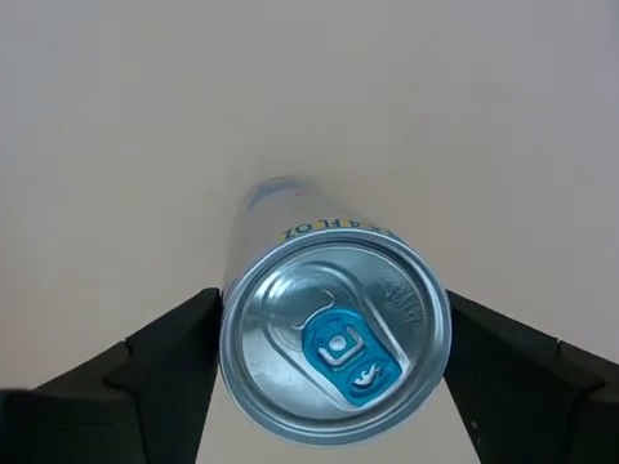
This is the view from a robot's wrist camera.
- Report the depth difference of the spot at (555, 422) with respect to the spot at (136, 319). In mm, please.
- around -186 mm
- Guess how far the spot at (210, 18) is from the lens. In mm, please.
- around 239 mm
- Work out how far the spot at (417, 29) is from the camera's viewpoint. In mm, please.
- around 247 mm
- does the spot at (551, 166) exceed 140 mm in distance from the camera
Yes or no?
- yes
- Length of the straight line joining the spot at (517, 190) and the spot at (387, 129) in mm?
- around 88 mm
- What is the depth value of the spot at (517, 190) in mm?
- around 258 mm
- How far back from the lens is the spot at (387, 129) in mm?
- around 250 mm
